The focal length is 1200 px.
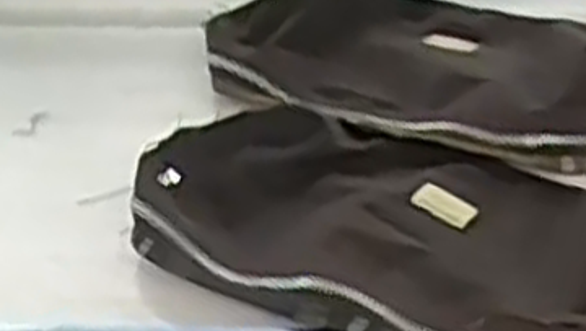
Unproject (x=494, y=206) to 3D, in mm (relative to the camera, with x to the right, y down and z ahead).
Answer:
(93, 19, 552)

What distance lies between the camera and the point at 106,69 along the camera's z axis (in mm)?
716

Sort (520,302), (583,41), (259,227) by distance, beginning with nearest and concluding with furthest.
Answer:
(520,302), (259,227), (583,41)

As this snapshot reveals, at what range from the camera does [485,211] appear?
0.548m

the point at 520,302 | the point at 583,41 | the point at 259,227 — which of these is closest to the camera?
the point at 520,302

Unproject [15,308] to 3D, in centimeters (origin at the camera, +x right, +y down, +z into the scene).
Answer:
(-12.1, 6.3, 54.4)

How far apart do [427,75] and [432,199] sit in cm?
12.0

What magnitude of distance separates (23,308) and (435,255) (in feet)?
0.602

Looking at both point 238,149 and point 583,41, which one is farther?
point 583,41

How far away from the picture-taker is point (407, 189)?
1.843 ft

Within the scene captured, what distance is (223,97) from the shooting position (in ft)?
2.121

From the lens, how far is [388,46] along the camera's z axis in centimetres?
68.8

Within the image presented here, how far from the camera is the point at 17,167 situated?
2.045ft

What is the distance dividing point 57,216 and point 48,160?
49 mm

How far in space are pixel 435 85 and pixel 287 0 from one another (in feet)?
0.406

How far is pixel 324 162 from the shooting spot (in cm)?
59.1

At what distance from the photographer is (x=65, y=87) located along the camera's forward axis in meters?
0.696

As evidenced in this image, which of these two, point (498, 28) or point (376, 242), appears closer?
point (376, 242)

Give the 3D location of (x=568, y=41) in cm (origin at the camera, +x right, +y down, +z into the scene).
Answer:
(15.5, -7.0, 66.5)

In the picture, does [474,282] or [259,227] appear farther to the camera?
[259,227]

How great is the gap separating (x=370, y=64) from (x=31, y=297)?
230mm

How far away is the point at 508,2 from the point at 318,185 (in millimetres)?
236

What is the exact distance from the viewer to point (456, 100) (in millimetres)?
620
